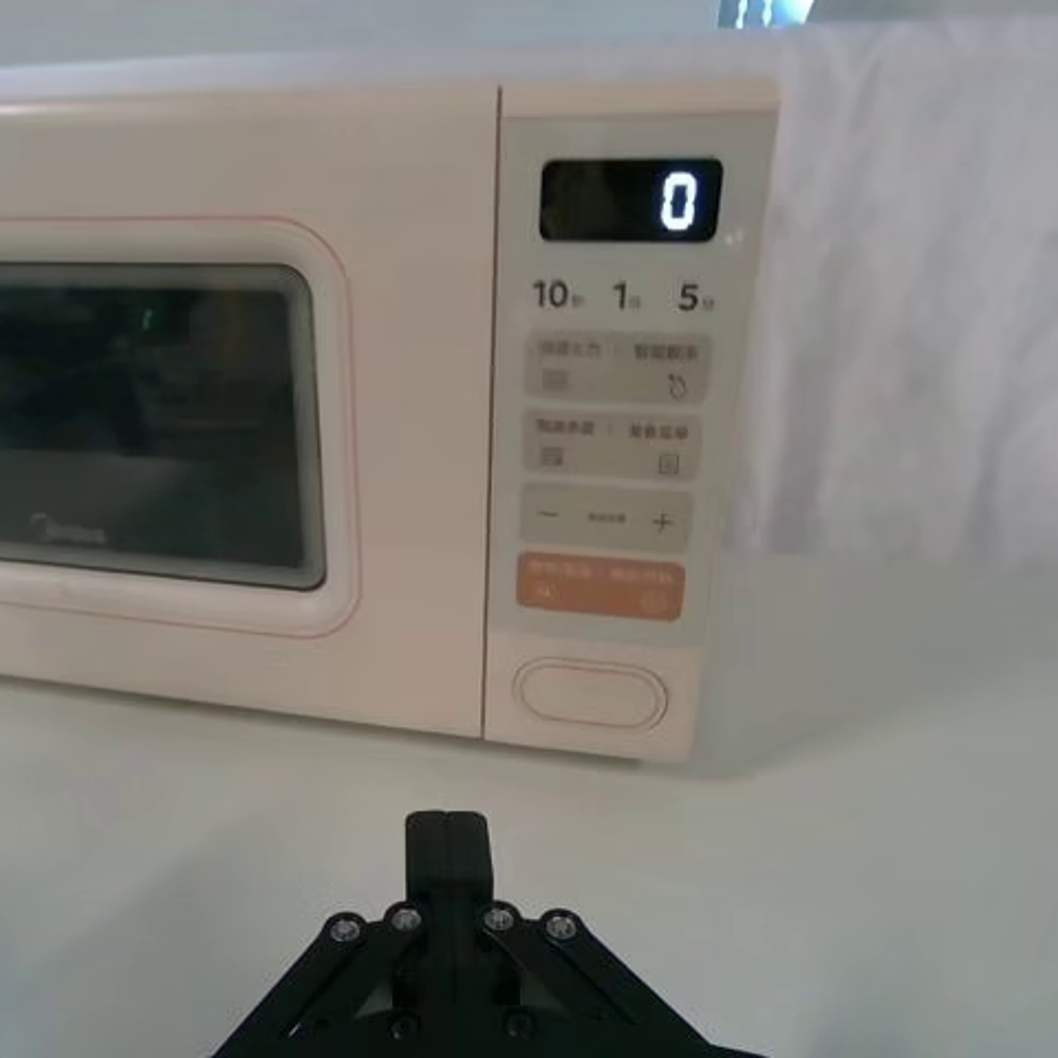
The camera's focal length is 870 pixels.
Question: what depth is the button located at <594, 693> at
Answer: 32.8 centimetres.

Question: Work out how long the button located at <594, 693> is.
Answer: I'd guess 5.7 centimetres.

